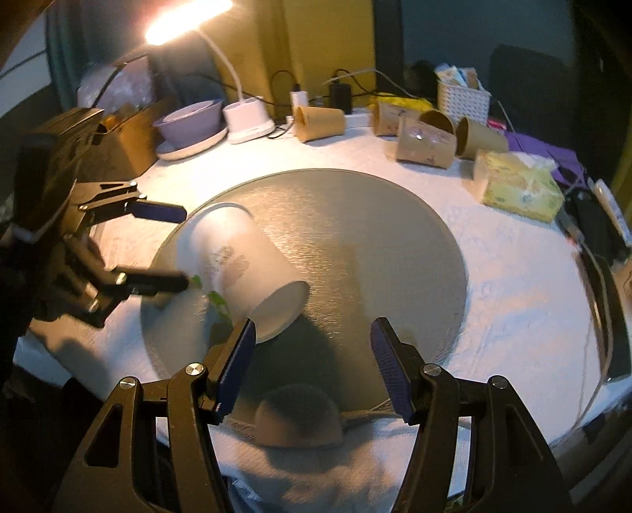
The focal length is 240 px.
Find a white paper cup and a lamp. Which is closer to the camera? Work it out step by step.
White paper cup: pixel (242, 266), depth ≈ 13.6 cm
Lamp: pixel (249, 122), depth ≈ 45.5 cm
Depths: 13.6 < 45.5
Answer: white paper cup
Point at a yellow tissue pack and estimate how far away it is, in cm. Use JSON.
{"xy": [510, 182], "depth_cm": 20.3}
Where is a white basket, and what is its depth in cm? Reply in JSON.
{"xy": [457, 102], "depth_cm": 32.4}
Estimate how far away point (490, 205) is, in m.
0.237
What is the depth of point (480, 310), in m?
0.159
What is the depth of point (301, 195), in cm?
28.1
